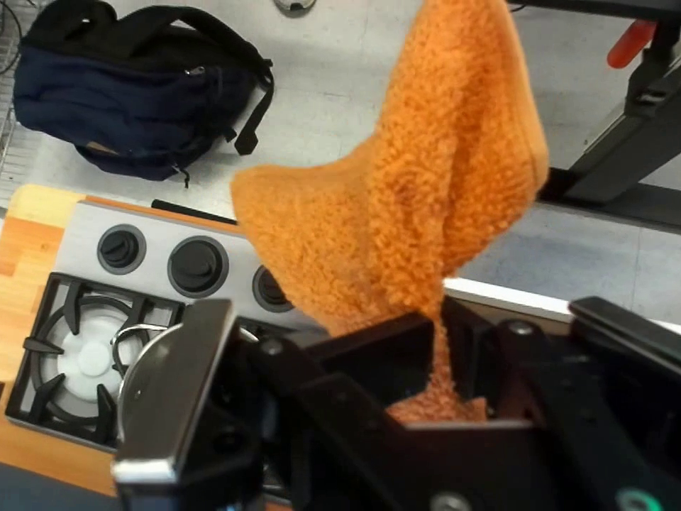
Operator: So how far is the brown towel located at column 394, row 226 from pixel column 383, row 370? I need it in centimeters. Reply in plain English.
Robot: Looks like 4.5 cm.
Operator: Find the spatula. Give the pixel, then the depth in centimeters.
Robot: This image doesn't seem to have a spatula in it.
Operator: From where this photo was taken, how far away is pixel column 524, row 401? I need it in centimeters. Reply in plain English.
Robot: Close to 10.3 cm.
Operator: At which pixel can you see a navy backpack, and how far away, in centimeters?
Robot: column 132, row 107, 84.6 cm
